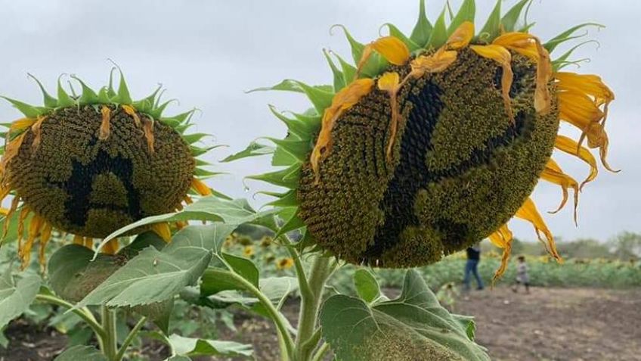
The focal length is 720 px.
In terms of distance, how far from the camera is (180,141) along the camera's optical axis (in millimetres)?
1262

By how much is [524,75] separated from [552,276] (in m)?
14.5

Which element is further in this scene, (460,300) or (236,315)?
(460,300)

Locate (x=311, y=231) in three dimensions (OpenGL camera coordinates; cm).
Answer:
(-1, -6, -90)

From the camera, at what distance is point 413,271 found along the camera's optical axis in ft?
3.87

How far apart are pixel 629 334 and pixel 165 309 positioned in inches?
299

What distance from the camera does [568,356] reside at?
245 inches

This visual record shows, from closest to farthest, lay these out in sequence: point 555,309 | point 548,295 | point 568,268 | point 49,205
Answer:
1. point 49,205
2. point 555,309
3. point 548,295
4. point 568,268

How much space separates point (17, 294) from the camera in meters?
1.31

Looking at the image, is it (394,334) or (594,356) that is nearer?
(394,334)

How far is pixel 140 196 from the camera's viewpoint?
121 centimetres

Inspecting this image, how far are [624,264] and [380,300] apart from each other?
15.8m

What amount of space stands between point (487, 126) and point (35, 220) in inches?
34.6

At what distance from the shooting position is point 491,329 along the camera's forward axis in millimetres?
7301

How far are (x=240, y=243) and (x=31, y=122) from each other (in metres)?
4.52

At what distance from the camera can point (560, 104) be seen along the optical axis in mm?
986

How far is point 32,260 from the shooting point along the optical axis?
4.26m

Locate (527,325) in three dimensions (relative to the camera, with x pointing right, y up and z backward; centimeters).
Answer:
(226, -158, -789)

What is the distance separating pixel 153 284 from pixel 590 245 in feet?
80.0

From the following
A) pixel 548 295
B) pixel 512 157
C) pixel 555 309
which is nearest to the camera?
pixel 512 157

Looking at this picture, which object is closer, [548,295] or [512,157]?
[512,157]

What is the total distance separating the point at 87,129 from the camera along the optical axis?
1.21 meters

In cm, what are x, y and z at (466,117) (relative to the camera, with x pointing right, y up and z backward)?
(17, 7, -85)
